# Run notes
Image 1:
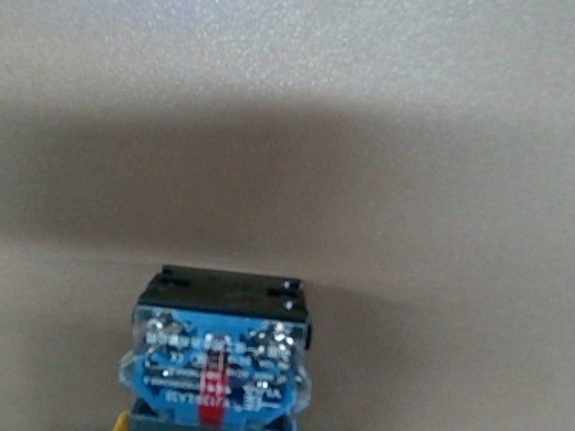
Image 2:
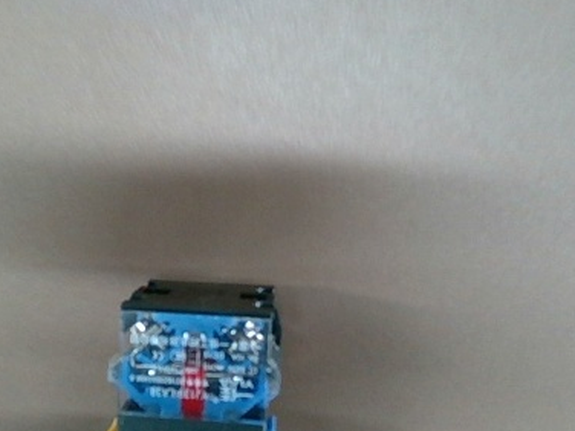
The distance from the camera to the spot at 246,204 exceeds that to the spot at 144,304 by 3.0 cm.
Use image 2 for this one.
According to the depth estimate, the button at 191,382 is 12.6 cm from the camera.
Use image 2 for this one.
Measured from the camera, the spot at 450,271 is 16.7 cm away.
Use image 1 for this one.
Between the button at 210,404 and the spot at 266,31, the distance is 7.7 cm.
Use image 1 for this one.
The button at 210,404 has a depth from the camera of 11.3 cm.
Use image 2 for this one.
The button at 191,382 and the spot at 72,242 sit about 6.2 cm from each other.
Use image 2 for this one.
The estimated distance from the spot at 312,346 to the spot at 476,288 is 4.8 cm.
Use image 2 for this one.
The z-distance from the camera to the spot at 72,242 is 16.3 cm.
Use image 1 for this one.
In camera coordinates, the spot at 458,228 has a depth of 13.6 cm.
